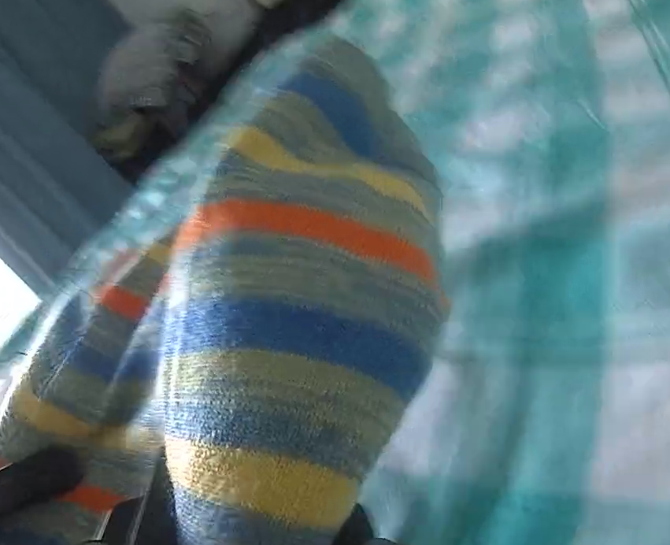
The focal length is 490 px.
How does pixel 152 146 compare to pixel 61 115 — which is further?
pixel 152 146

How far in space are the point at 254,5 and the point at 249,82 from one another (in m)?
0.489

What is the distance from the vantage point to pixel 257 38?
4.758 feet

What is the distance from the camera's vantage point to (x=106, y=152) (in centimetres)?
185.3

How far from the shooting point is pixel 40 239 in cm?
165.4

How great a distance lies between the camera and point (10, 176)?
153.1 centimetres

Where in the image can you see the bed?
(659,266)

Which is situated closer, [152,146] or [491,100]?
[491,100]

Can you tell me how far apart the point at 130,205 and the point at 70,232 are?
2.516ft

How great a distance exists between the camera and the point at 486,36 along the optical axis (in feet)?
2.242

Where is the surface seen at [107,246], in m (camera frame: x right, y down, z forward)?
(-0.495, -0.066, 0.980)

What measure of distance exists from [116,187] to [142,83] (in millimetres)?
462

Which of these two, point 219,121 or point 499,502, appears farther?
point 219,121

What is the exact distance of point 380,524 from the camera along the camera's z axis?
0.227m

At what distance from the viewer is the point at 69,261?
5.666ft

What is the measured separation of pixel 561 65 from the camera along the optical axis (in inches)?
19.56

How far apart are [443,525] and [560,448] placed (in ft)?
0.225

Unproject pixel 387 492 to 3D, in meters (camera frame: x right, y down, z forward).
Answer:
(0.032, 0.116, 0.239)
